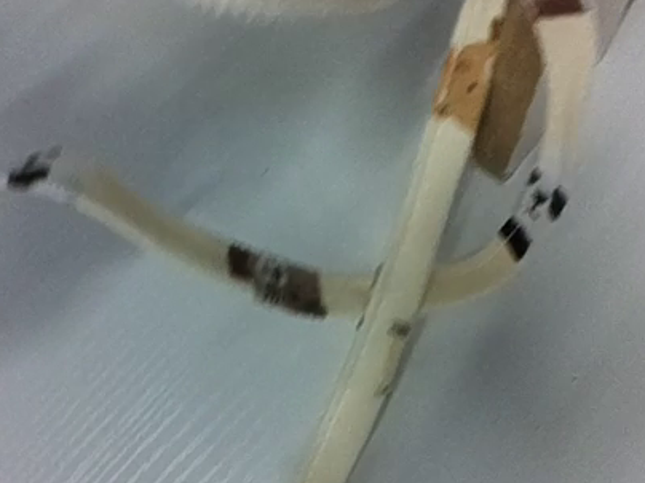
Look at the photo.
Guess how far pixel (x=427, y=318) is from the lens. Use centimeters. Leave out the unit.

15.2

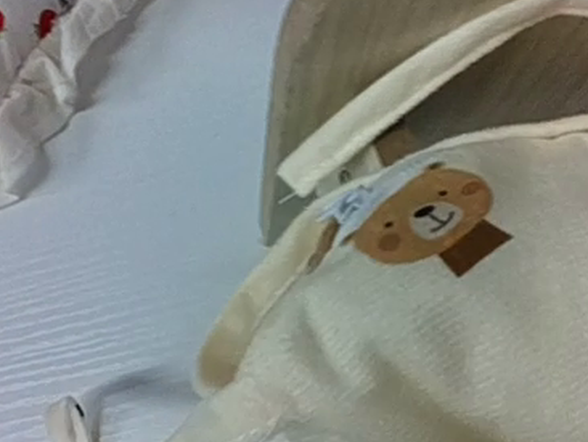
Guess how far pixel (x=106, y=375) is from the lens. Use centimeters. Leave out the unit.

23.4

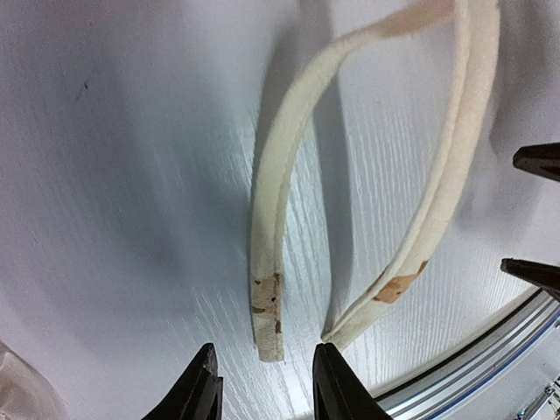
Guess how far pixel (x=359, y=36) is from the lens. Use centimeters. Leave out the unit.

8.7

